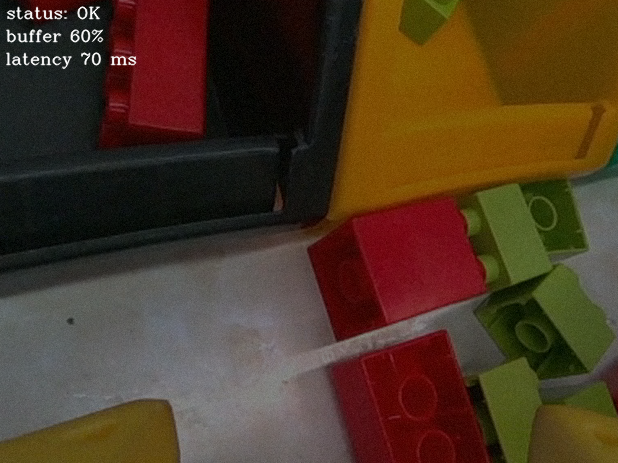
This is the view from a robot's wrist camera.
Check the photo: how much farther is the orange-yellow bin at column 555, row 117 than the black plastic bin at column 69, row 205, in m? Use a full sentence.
How much farther the orange-yellow bin at column 555, row 117 is than the black plastic bin at column 69, row 205 from the camera: 0.063 m.
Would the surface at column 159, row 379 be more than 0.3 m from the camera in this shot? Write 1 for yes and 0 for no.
0
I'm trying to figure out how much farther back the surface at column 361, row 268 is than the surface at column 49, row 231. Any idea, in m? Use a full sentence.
How much farther the surface at column 361, row 268 is than the surface at column 49, row 231 from the camera: 0.037 m.
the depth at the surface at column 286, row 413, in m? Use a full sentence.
The surface at column 286, row 413 appears at a camera distance of 0.190 m.
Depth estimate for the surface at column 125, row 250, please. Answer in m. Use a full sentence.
The depth at the surface at column 125, row 250 is 0.156 m.
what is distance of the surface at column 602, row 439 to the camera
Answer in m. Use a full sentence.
Looking through the camera, the surface at column 602, row 439 is about 0.078 m away.
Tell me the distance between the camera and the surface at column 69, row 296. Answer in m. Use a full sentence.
In this image, the depth of the surface at column 69, row 296 is roughly 0.176 m.
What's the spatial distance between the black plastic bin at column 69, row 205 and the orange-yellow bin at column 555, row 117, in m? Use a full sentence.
Going straight from the black plastic bin at column 69, row 205 to the orange-yellow bin at column 555, row 117 covers 0.154 m.
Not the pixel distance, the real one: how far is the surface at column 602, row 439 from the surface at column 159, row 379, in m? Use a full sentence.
The 3D distance between the surface at column 602, row 439 and the surface at column 159, row 379 comes to 0.127 m.
